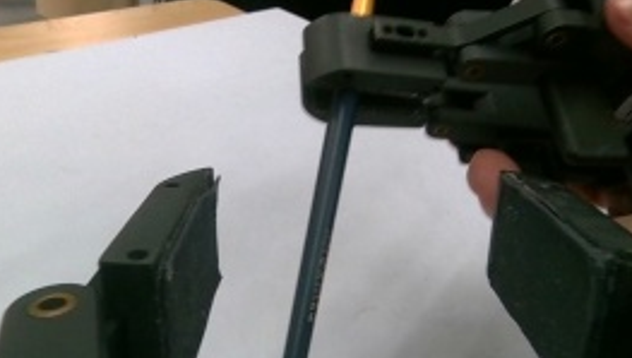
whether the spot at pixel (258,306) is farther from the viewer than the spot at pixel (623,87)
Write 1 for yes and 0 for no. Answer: 1
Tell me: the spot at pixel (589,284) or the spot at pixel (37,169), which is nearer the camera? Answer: the spot at pixel (589,284)
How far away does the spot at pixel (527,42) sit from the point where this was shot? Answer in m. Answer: 0.148 m
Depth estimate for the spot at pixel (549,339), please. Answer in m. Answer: 0.087 m
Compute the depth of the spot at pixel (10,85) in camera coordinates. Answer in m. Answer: 0.328 m
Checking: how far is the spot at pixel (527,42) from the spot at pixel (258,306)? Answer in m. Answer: 0.147 m
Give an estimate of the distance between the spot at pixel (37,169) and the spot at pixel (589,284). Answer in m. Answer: 0.267 m
